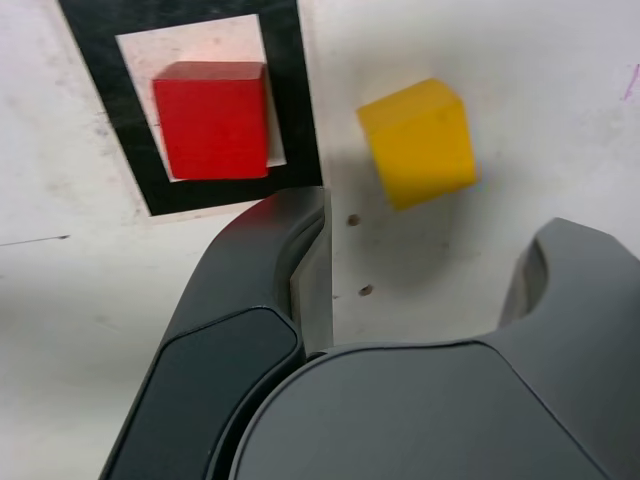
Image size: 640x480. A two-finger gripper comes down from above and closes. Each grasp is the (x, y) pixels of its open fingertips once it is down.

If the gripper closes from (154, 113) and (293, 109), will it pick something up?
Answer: Yes

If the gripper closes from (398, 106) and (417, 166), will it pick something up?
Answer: No

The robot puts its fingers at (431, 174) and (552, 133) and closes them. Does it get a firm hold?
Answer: No

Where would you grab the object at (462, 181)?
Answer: [[346, 160], [469, 114]]

